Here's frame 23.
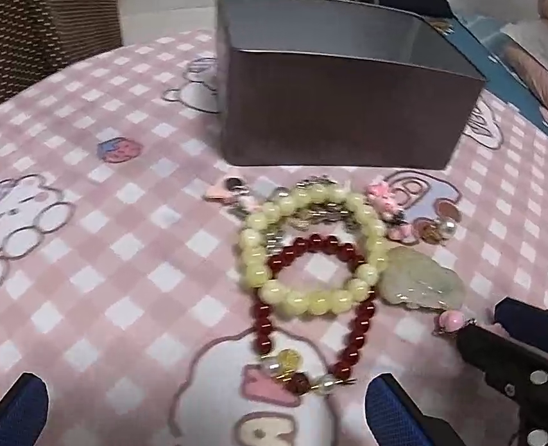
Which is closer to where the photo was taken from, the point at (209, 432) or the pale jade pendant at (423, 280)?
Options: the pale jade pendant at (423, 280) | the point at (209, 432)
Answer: the point at (209, 432)
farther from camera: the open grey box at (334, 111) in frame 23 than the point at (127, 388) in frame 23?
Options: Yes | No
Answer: Yes
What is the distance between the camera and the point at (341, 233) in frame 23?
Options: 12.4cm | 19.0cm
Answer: 19.0cm
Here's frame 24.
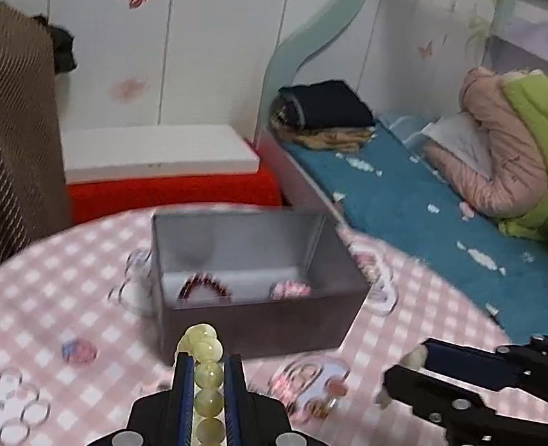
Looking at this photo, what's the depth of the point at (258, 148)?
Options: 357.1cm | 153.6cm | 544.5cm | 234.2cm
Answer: 153.6cm
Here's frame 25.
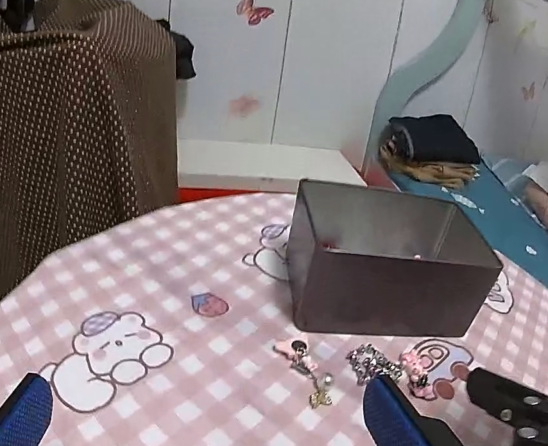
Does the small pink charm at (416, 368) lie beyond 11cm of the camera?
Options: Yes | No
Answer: Yes
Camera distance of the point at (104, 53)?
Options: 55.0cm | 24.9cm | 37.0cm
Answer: 55.0cm
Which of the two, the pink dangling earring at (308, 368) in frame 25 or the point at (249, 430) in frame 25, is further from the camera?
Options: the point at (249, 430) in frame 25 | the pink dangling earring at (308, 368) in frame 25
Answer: the pink dangling earring at (308, 368) in frame 25
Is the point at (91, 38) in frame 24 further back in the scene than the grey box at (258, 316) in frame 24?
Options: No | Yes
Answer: Yes
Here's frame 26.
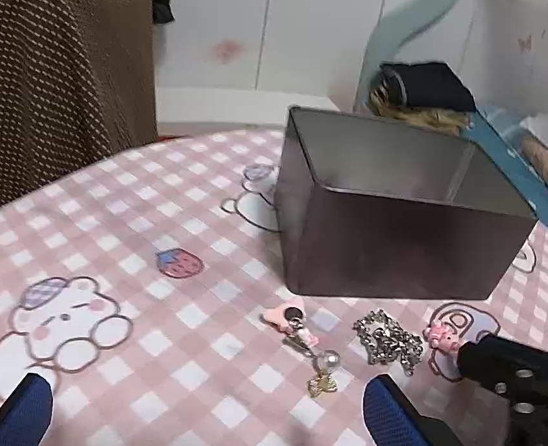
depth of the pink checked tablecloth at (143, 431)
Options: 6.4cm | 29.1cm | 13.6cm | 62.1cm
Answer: 13.6cm
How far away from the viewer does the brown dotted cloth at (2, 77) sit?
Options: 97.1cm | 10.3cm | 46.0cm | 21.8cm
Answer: 46.0cm
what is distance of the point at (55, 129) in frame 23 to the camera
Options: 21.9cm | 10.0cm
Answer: 21.9cm
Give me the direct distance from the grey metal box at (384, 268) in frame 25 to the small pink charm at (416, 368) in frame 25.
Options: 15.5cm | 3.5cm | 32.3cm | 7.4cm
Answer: 7.4cm
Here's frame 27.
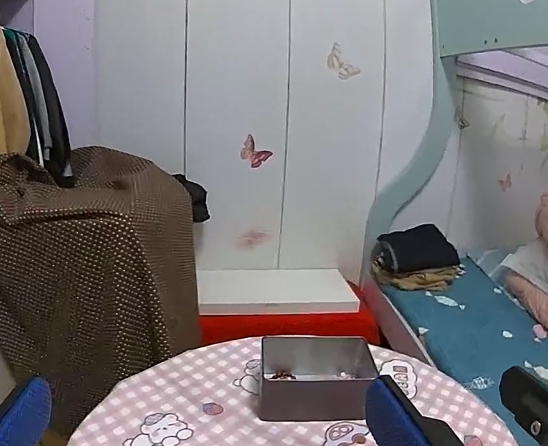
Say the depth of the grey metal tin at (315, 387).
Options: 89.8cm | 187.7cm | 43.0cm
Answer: 43.0cm
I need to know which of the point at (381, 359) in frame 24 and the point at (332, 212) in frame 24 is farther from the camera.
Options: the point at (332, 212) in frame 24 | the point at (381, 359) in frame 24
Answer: the point at (332, 212) in frame 24
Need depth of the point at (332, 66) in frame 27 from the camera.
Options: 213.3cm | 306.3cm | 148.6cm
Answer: 148.6cm
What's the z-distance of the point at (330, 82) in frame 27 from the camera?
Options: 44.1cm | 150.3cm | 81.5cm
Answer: 150.3cm
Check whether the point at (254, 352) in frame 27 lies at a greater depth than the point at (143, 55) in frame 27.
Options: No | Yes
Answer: No
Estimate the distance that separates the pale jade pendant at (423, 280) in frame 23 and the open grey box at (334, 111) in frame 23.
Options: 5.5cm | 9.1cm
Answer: 9.1cm
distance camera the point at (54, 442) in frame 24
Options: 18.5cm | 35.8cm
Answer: 18.5cm
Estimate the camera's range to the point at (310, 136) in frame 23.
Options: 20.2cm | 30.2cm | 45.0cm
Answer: 20.2cm
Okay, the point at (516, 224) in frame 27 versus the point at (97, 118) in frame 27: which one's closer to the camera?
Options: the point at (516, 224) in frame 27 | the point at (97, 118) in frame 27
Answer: the point at (97, 118) in frame 27
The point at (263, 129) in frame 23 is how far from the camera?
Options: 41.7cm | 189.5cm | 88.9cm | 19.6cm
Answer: 19.6cm
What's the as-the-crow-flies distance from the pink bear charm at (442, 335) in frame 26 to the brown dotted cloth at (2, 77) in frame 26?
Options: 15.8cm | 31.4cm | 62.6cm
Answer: 62.6cm
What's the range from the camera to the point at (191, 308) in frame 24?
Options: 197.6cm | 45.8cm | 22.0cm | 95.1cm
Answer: 22.0cm
